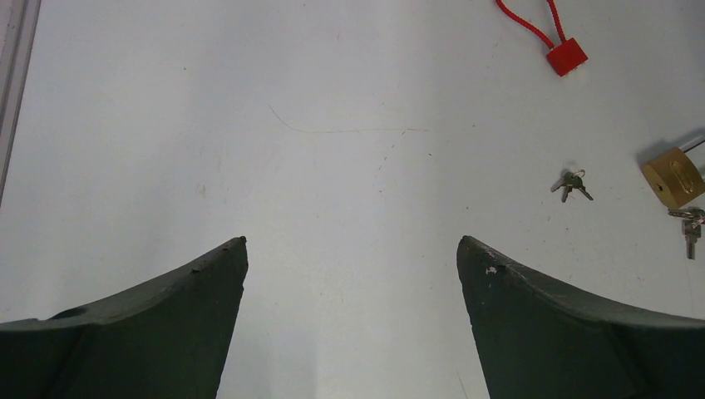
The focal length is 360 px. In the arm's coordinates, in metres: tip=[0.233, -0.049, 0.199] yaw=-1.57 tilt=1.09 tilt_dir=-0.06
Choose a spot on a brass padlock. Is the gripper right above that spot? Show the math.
Brass padlock: pixel (672, 174)
Where the gripper would land: (333, 263)
Error right in the image ≈ 0.361 m
Error up in the image ≈ 0.093 m
Image right, in the arm's axes = (cos(yaw), sin(yaw)) = (cos(-1.57), sin(-1.57)) = (0.001, -1.000)
Image up, in the arm's axes = (-sin(yaw), cos(yaw)) = (1.000, 0.001)
Move = error right × image right + error up × image up = 0.361 × (0.001, -1.000) + 0.093 × (1.000, 0.001) = (0.093, -0.361) m
New position = tip + move = (0.233, -0.049) + (0.093, -0.361) = (0.326, -0.410) m
Length of the move = √(0.093² + (-0.361)²) = 0.373 m
Lined up (within 0.02 m)? 0.373 ≥ 0.02, so no
